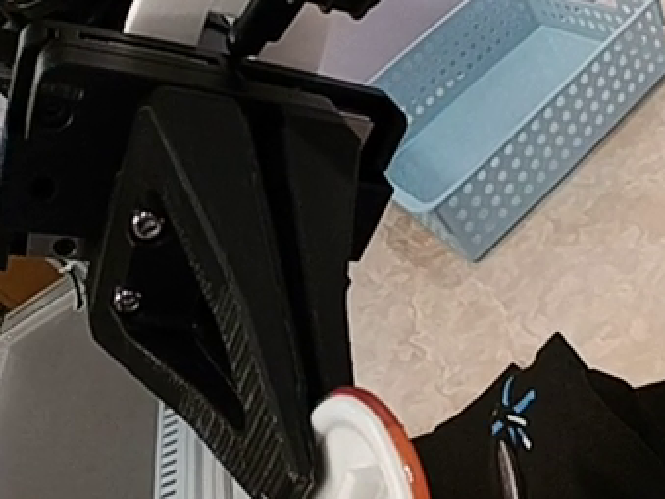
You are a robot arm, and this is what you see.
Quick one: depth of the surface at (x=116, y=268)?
roughly 14.2 centimetres

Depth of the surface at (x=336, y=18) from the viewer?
roughly 70.5 centimetres

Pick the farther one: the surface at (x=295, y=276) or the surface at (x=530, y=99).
the surface at (x=530, y=99)

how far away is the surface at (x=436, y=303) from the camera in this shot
roughly 53.2 centimetres

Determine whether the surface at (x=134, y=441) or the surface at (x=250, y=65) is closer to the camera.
the surface at (x=250, y=65)

